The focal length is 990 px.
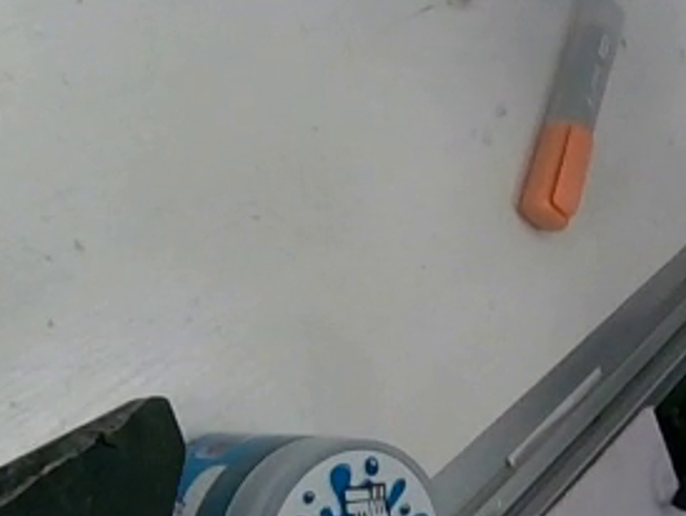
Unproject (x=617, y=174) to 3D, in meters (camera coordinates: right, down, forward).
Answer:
(0.129, -0.040, 0.454)

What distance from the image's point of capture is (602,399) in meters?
0.43

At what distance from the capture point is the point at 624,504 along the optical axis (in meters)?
0.43

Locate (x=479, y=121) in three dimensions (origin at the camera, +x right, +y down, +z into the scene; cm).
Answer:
(5.6, -5.5, 40.0)

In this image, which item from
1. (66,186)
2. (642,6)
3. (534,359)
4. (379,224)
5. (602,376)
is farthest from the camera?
(642,6)

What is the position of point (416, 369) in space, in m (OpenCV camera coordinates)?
(0.028, 0.042, 0.365)

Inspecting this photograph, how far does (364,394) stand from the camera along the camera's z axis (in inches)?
13.78

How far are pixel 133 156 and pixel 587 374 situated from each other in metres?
0.22

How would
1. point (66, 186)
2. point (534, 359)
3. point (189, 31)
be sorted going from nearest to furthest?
point (66, 186) → point (189, 31) → point (534, 359)

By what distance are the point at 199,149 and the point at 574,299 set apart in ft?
0.61

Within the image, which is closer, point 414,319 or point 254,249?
point 254,249

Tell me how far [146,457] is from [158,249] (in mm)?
169

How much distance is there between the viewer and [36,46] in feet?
0.96

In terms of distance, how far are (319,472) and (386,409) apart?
107 mm

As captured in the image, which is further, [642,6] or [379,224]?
[642,6]

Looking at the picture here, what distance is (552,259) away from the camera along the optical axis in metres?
0.42

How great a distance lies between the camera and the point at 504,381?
0.39m

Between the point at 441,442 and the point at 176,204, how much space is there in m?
0.14

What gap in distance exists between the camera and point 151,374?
0.990ft

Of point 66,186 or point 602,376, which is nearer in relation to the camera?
point 66,186

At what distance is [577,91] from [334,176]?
13.6cm

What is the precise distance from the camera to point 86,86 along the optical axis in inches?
11.85

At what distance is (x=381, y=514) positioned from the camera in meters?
0.26
